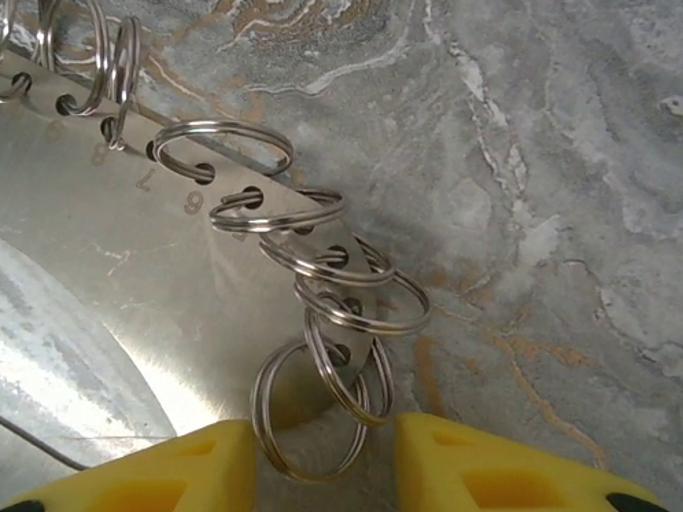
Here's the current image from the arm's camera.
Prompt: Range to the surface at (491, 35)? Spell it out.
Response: four inches

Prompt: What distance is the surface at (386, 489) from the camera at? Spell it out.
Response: four inches

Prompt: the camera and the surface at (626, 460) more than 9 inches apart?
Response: no

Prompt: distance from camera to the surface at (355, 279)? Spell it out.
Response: four inches

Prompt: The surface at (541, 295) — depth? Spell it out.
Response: four inches

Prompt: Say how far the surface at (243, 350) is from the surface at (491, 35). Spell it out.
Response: three inches

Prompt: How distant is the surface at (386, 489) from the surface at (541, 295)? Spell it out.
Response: two inches

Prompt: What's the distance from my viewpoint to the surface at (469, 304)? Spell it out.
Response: four inches

